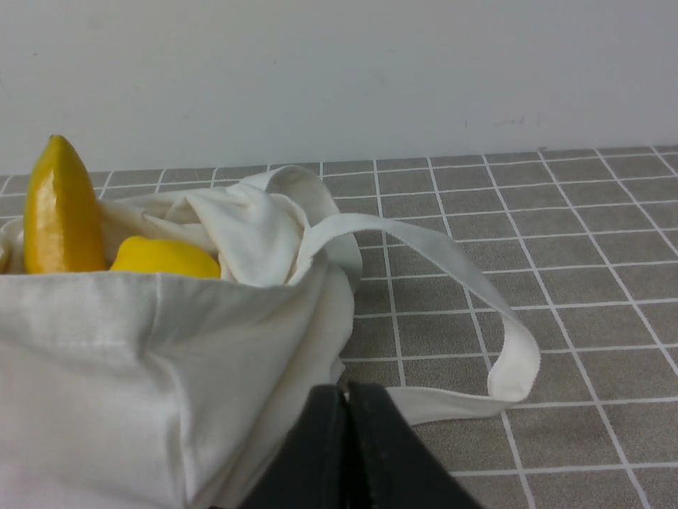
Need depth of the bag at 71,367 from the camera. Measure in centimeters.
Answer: about 27 centimeters
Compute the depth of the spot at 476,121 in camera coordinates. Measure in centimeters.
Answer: about 59 centimeters
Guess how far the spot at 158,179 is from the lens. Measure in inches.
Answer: about 23 inches
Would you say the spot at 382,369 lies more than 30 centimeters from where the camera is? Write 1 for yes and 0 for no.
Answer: 1
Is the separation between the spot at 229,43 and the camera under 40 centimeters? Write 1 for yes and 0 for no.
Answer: 0
